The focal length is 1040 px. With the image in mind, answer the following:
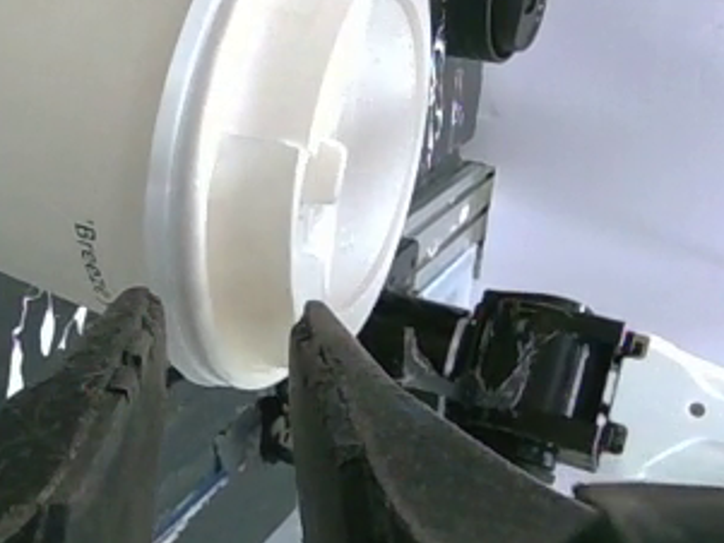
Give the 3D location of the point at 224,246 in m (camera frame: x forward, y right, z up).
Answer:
(0.150, -0.020, 0.004)

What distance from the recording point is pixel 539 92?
2.632ft

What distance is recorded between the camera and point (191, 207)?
0.145 meters

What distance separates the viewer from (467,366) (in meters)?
0.541

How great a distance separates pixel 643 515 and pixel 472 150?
0.816 meters

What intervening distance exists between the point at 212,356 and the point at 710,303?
0.711 metres

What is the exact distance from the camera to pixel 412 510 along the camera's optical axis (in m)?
0.071

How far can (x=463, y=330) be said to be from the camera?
1.815 ft

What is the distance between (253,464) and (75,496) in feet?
1.435

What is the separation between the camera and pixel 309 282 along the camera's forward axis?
0.162 meters

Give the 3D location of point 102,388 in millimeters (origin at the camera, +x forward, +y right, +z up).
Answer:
(100, -25, -11)

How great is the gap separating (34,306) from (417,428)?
0.768ft

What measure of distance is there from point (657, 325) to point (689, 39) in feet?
0.725

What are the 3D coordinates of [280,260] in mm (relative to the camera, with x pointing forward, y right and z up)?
(151, -12, 2)

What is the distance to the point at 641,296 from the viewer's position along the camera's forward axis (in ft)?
2.734

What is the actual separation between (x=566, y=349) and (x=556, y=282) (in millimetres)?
345

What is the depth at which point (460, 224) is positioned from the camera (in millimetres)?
805

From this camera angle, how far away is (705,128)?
2.526 feet
